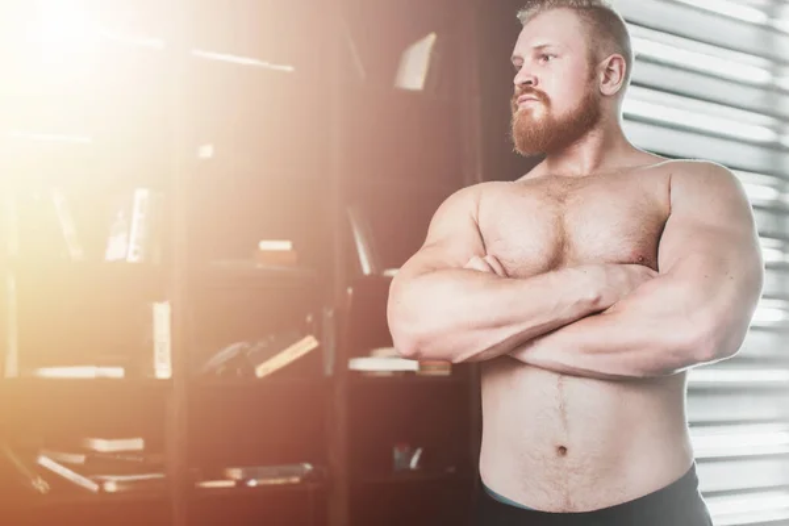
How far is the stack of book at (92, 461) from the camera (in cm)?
226.4
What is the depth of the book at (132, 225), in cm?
236.7
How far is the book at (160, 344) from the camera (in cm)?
234.4
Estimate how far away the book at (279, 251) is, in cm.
260.0
